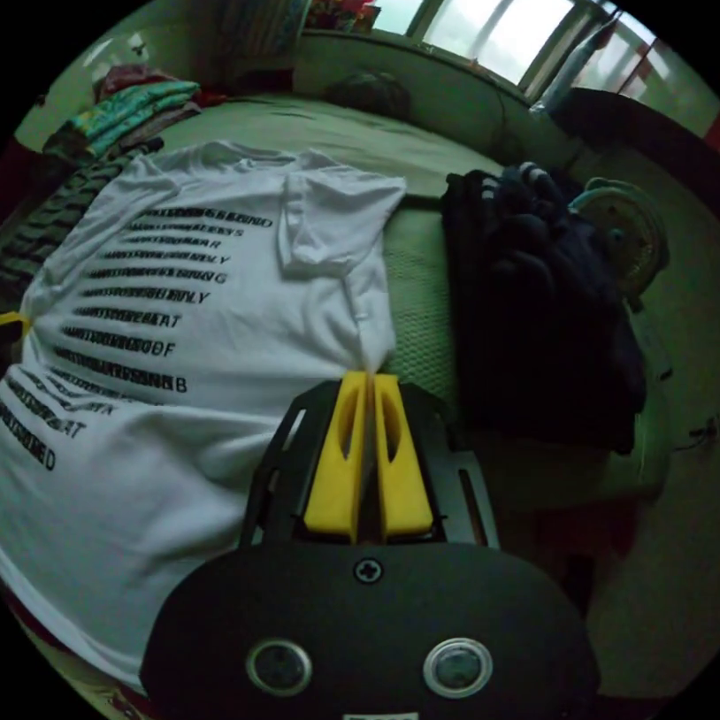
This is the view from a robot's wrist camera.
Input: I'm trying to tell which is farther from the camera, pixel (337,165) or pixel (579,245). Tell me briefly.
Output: Pixel (337,165), I'd say.
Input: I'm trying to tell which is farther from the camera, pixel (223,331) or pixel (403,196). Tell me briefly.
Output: Pixel (403,196), I'd say.
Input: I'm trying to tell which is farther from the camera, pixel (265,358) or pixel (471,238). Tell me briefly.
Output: Pixel (471,238), I'd say.
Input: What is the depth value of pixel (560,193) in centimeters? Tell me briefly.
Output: About 16.3 cm.
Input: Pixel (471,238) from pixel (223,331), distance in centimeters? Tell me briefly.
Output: About 24.2 cm apart.
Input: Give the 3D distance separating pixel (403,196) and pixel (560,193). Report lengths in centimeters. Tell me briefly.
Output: Approximately 22.7 cm.
